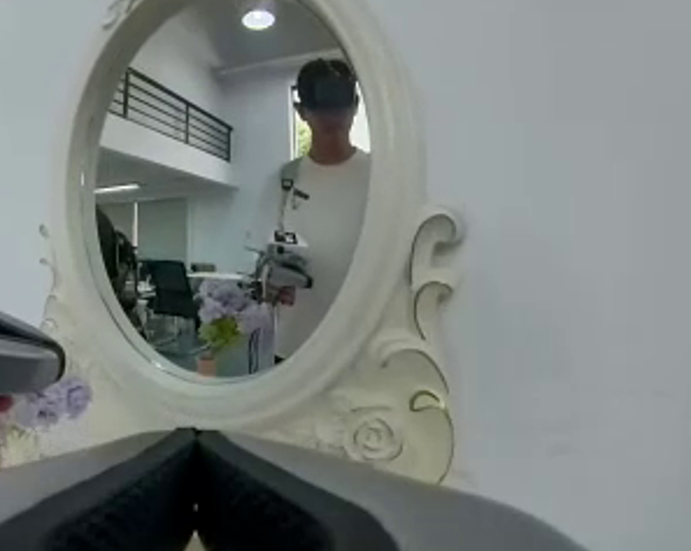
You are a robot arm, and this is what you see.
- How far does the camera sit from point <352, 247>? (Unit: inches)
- Approx. 15.2 in
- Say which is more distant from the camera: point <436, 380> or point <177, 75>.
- Point <177, 75>
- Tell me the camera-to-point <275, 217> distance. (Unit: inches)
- Approx. 16.5 in
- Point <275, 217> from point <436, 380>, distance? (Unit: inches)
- Approx. 9.8 in
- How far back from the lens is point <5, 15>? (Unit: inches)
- Approx. 18.6 in
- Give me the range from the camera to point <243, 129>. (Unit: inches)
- Approx. 16.6 in
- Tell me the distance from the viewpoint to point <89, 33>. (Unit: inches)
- Approx. 16.6 in
